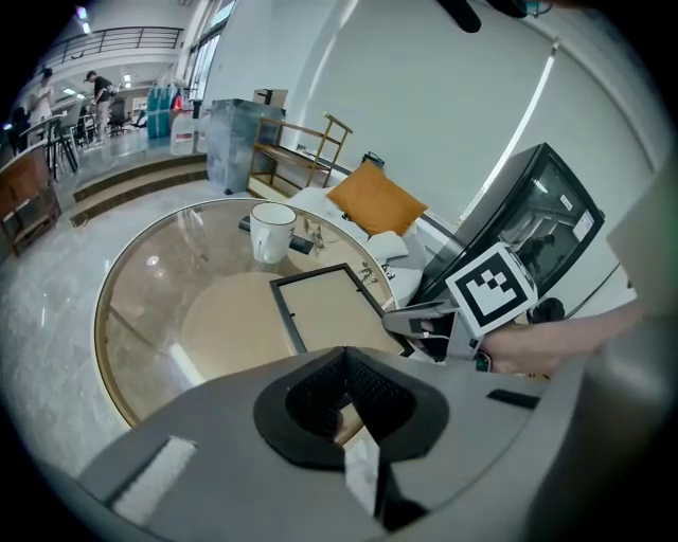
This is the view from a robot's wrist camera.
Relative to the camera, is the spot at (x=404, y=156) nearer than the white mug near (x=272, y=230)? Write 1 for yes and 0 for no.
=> 0
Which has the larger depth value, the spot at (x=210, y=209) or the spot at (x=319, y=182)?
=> the spot at (x=319, y=182)
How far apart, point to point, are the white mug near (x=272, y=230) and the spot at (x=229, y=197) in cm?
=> about 141 cm
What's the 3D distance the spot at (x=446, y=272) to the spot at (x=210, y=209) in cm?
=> about 84 cm
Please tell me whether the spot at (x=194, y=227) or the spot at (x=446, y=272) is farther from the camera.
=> the spot at (x=446, y=272)
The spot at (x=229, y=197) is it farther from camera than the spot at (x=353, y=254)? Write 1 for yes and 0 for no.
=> 1
